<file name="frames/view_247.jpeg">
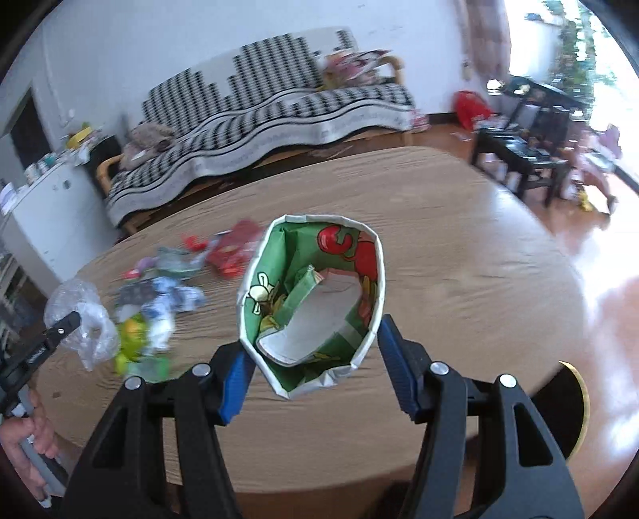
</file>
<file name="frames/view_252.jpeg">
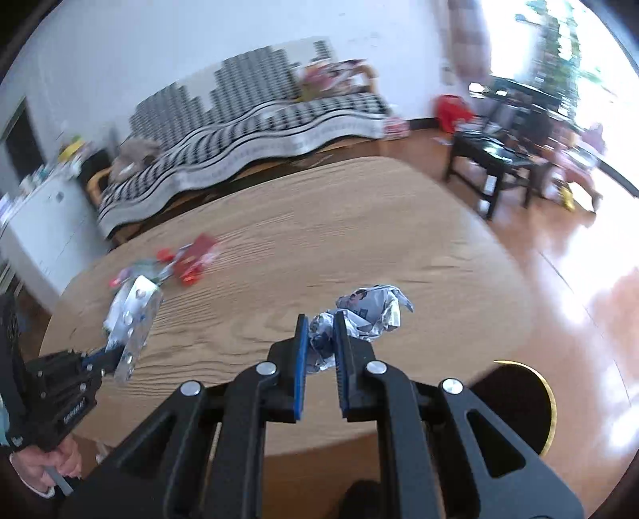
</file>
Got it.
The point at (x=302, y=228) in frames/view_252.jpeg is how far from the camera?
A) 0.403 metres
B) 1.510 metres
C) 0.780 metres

A

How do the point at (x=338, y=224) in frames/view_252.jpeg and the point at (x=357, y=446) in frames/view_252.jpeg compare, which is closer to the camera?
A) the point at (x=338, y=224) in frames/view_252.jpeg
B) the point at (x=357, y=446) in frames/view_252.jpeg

B

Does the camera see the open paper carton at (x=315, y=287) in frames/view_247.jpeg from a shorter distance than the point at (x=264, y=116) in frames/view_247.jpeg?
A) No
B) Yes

B

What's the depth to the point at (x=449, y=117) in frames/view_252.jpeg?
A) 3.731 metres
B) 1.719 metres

B

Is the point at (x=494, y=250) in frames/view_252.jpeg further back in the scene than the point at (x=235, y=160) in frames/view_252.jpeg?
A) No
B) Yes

A

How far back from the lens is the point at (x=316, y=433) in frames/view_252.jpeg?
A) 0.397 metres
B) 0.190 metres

B

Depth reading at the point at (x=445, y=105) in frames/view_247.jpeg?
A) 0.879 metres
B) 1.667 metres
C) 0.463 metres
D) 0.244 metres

B

